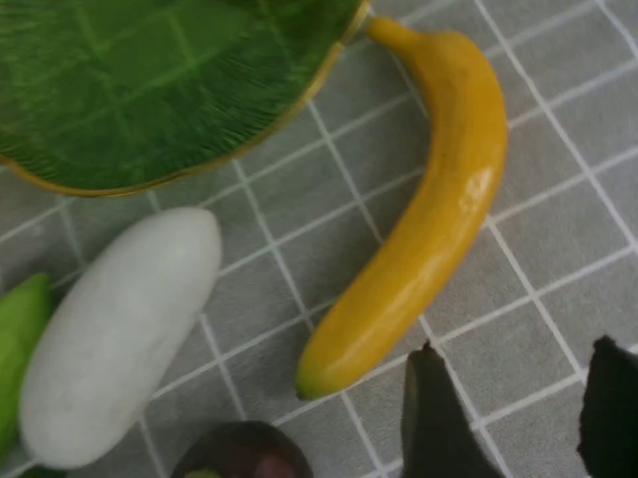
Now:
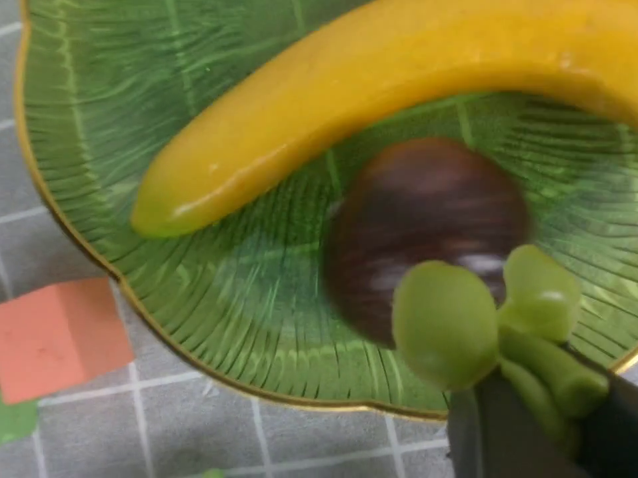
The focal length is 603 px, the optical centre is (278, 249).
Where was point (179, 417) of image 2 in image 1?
[21, 257]
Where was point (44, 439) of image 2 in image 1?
out of view
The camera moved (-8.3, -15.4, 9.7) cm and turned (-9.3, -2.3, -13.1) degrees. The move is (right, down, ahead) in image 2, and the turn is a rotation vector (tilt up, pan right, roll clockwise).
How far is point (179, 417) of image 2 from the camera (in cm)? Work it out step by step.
Match in image 1: (21, 257)
Lens distortion: small
With the camera's turn undone = (21, 257) rotated by (9.3, 2.3, 13.1) degrees = (61, 104)
Shift in y = 104 - 417 = -313 px
Pixels from centre = 104 - 249 = -145 px
Depth = (focal length * move down - pixels from centre * move ahead) / shift = (603 * (-15.4) - (-145) * 9.7) / (-313) = (-9286.2 - (-1406.5)) / (-313) = -7879.7 / (-313) = 25.2 cm
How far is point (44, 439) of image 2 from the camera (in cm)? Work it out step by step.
Match in image 1: out of view, so can't triangulate
Depth by eye: about 26.8 cm
